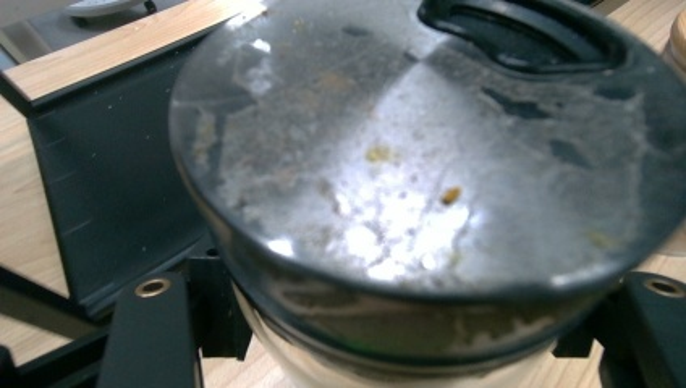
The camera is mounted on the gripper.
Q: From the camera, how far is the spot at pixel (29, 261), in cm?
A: 18.0
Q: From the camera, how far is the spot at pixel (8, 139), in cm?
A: 23.8
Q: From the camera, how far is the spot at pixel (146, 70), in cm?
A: 27.1
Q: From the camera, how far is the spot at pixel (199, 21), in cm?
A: 31.7
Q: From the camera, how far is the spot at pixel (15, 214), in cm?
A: 19.8
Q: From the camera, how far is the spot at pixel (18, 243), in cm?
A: 18.6
